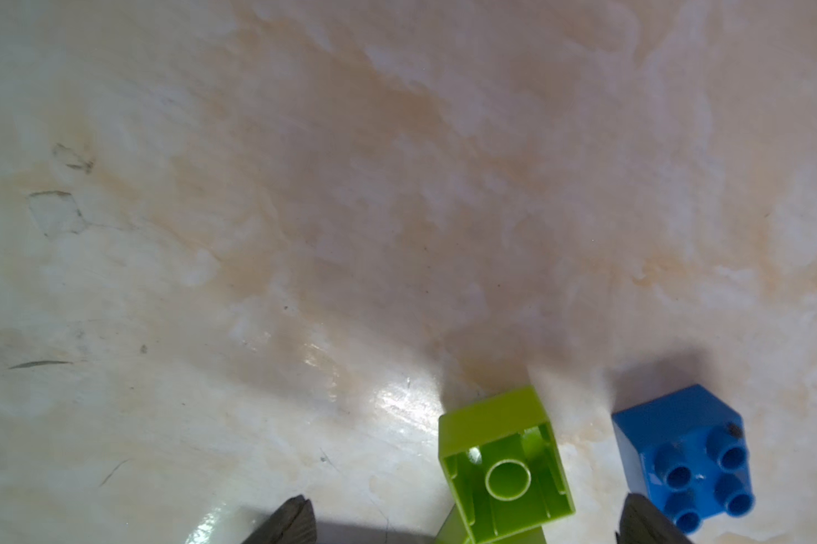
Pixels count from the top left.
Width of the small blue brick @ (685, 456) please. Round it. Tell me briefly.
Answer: roughly 3cm
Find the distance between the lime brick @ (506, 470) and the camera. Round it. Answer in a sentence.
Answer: The depth is 11cm.
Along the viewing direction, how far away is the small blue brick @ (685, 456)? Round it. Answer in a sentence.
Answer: It's roughly 11cm from the lens.
